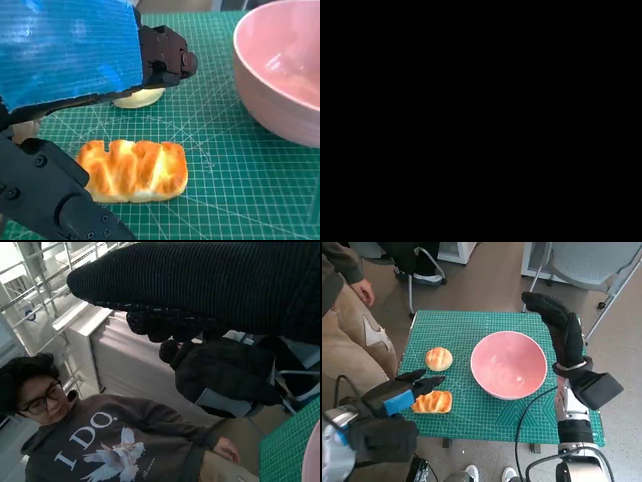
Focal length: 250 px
Under 20 cm from the camera, the round pale bun at [138, 97]? Answer yes or no.
=> no
Which of point [182, 92] and point [117, 198] is at the front, depth-wise?
=> point [117, 198]
Which has the lower depth value, point [177, 122] or the golden ridged bread at [133, 169]?
=> the golden ridged bread at [133, 169]
Tell me the distance from the camera to point [235, 22].
=> approximately 46.6 cm
Depth reading at point [119, 153]?
=> approximately 23.7 cm
What's the length of the vector from point [182, 92] to point [119, 153]?
=> approximately 15.2 cm
How far apart, point to point, are the golden ridged bread at [133, 169] and the round pale bun at [138, 97]?
=> approximately 11.2 cm
What's the distance from my viewpoint to point [318, 186]?
=> approximately 26.2 cm
